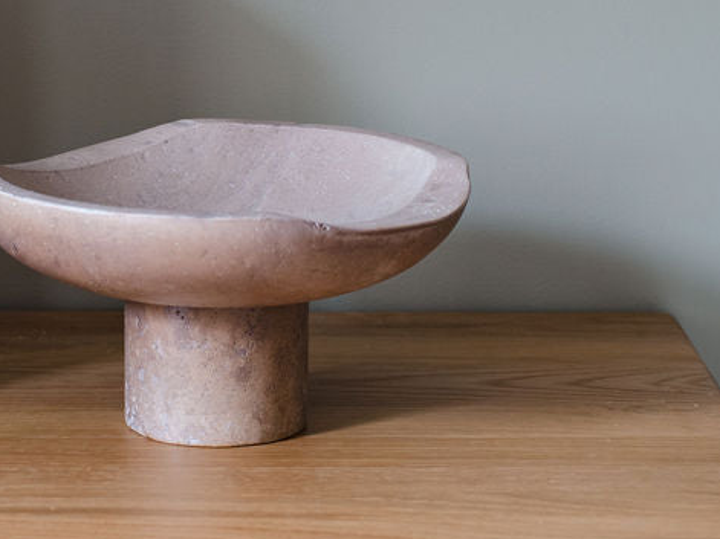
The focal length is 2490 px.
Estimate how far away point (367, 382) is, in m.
0.961
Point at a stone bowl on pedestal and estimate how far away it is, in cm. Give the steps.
Pixel: (222, 252)
Endpoints: (2, 248), (457, 219)
Size in pixels = √((457 − 2)² + (248 − 219)²) = 456 px
Actual size ≈ 16.4 cm
Distance from the camera = focal length × actual size / size in pixels = 2490 × 16.4 / 456 = 89.6 cm
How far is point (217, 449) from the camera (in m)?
0.897
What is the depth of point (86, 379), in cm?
96.8
